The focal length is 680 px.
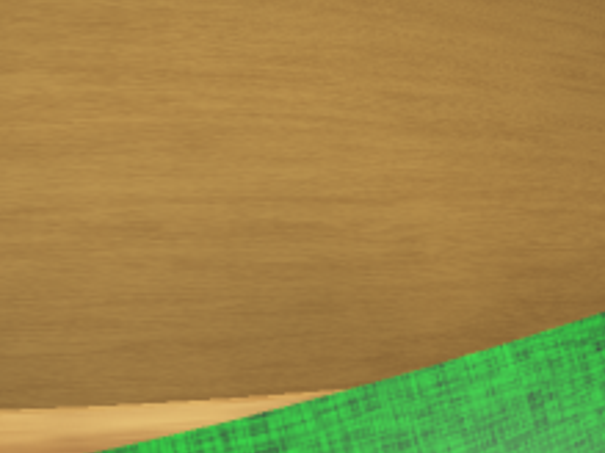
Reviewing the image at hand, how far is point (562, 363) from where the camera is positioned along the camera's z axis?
0.995 feet

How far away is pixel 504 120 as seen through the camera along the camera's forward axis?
116.2 centimetres

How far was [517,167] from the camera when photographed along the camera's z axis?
3.725ft

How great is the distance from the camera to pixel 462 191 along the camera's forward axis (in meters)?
1.08

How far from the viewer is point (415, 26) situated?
3.848ft

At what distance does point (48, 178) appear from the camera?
2.863 feet

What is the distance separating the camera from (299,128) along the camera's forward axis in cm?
102.1

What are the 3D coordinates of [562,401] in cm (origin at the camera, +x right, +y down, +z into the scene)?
(12.2, 7.9, 29.6)

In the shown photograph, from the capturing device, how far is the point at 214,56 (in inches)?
40.11

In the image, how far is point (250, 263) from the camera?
3.023ft
